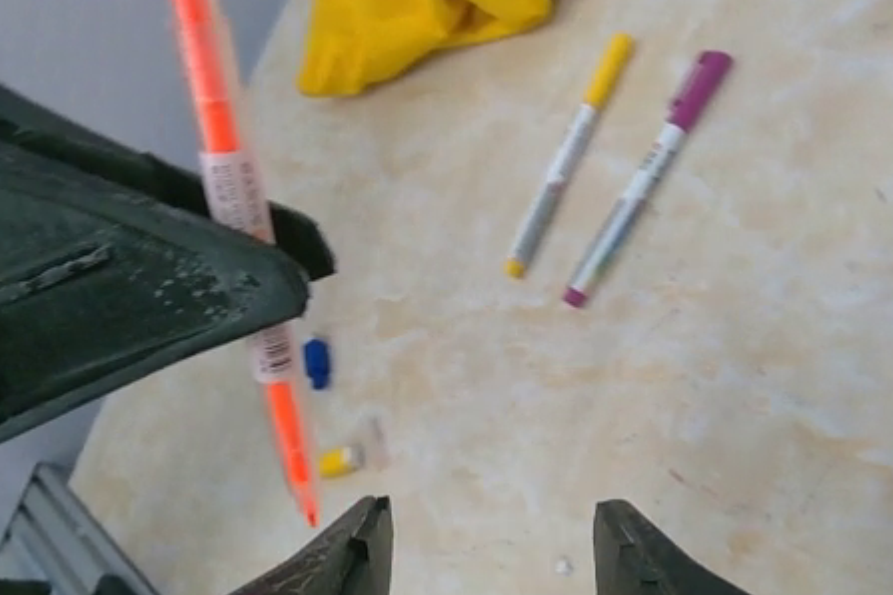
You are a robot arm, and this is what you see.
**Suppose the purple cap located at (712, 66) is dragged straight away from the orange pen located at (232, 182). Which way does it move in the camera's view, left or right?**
right

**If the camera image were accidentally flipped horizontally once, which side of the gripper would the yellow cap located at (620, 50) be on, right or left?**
left

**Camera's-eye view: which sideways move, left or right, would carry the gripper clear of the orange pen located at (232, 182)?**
right

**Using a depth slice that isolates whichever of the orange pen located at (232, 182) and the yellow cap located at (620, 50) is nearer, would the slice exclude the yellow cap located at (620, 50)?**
yes

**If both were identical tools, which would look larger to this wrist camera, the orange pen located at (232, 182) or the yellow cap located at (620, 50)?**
the orange pen

